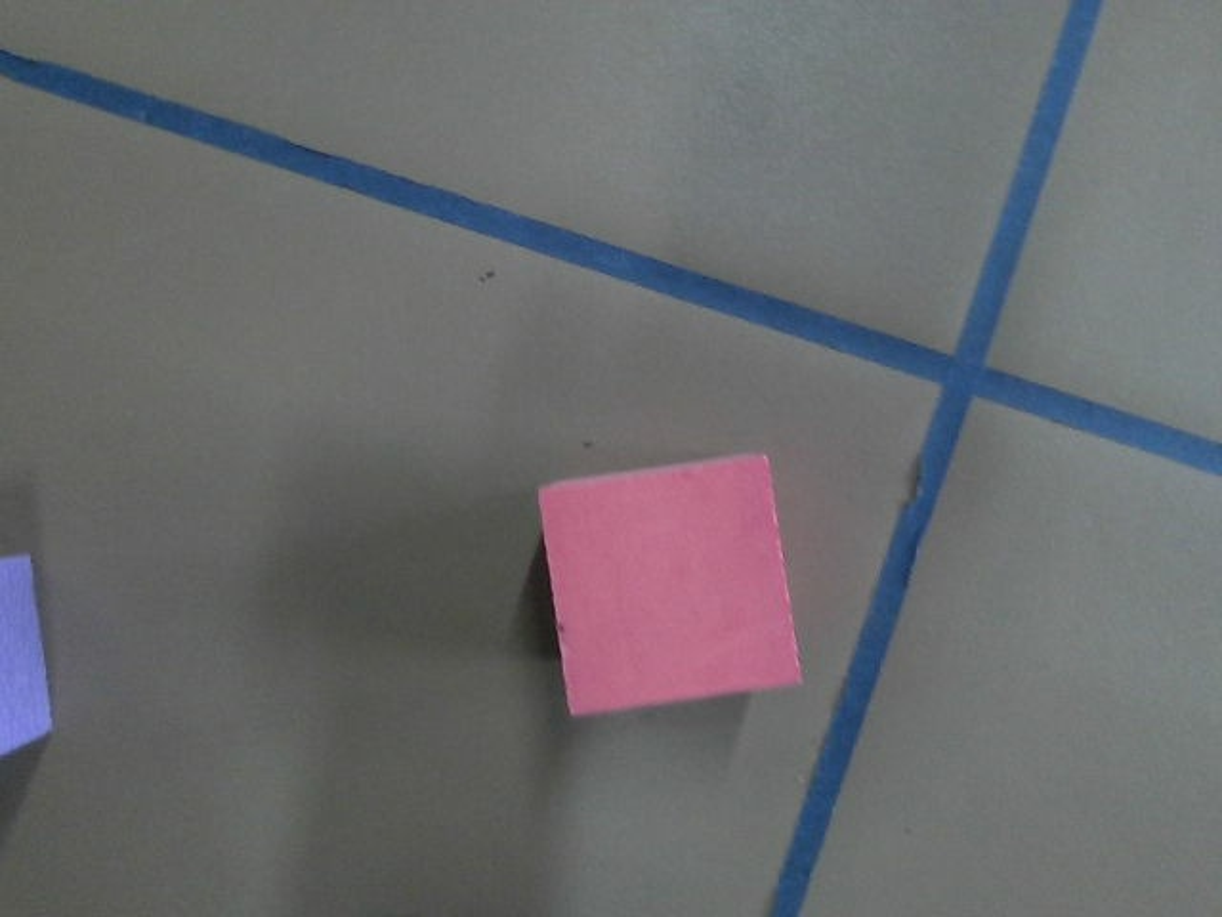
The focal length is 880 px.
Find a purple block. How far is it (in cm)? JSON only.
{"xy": [23, 669], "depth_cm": 29.0}
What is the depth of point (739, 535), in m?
0.23
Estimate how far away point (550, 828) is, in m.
0.29
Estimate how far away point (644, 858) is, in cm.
29.4
